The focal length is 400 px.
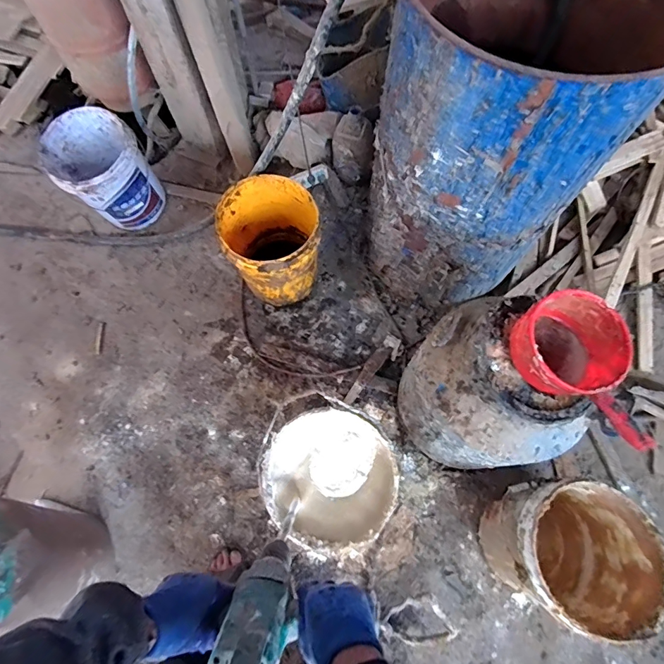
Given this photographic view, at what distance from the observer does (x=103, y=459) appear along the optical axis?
1253 mm

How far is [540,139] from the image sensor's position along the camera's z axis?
2.396 feet

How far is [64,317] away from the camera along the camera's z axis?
1385mm

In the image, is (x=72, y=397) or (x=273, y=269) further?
(x=72, y=397)

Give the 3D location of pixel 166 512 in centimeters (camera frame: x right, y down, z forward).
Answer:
(-50.0, 54.3, 120.1)

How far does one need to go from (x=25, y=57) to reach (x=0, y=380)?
1.370m

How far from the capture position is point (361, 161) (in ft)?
4.948

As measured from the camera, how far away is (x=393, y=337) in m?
1.363

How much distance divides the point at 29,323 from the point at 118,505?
0.727 m

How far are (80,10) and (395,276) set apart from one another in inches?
46.15

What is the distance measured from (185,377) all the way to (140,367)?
0.159m

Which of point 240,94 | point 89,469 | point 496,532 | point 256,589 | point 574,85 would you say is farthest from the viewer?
point 240,94

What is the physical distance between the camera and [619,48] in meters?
0.932

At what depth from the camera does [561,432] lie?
2.660 feet

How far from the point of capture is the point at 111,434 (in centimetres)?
128.3

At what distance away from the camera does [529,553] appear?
850 mm

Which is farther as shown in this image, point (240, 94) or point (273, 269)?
point (240, 94)

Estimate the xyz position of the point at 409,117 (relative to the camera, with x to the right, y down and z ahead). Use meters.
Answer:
(0.162, -0.447, 0.835)

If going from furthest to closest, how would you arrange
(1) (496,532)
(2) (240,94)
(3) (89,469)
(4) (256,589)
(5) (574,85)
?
1. (2) (240,94)
2. (3) (89,469)
3. (1) (496,532)
4. (5) (574,85)
5. (4) (256,589)

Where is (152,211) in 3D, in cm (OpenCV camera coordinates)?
(-67.1, -44.9, 149.0)

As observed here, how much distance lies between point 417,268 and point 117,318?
105.2cm

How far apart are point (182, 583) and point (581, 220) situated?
1631 mm

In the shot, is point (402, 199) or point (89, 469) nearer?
point (402, 199)
